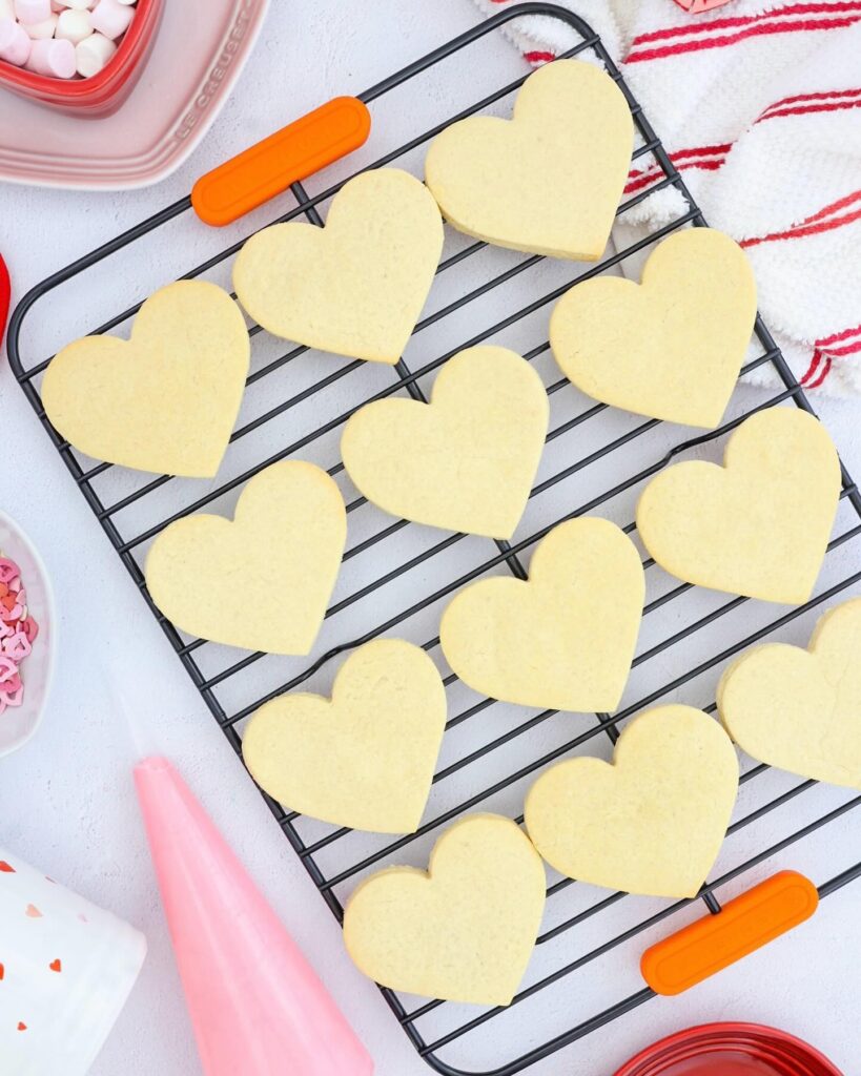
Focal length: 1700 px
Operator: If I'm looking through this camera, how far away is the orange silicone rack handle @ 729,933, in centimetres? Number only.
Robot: 59.3
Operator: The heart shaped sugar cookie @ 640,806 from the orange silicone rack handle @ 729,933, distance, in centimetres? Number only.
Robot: 5.7
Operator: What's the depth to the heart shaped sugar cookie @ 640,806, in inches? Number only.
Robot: 23.0
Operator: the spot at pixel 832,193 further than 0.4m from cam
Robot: yes
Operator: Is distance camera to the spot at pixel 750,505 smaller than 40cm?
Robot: no
